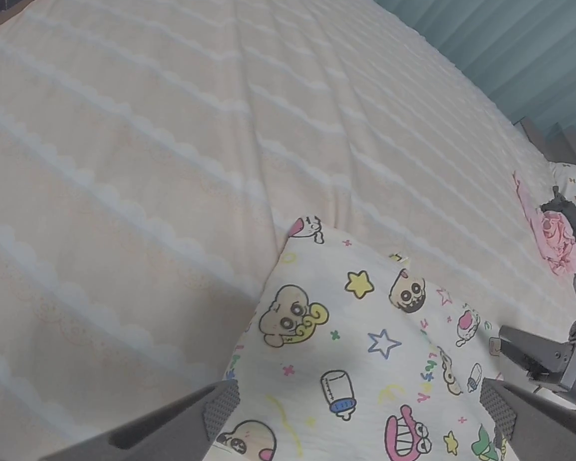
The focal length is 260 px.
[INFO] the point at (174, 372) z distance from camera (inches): 6.6
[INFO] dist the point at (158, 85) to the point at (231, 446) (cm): 34.3
